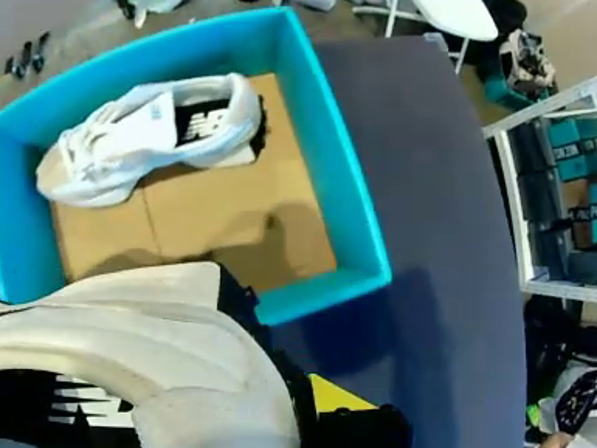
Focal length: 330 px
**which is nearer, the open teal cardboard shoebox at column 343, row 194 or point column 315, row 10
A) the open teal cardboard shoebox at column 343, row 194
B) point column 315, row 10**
A

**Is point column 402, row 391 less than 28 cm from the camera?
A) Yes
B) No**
B

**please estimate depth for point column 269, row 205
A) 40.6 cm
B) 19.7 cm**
A

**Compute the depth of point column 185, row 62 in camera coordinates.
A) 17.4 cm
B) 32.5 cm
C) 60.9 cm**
B

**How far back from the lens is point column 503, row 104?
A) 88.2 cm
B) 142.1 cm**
B

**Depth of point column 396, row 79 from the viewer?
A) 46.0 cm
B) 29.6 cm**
A

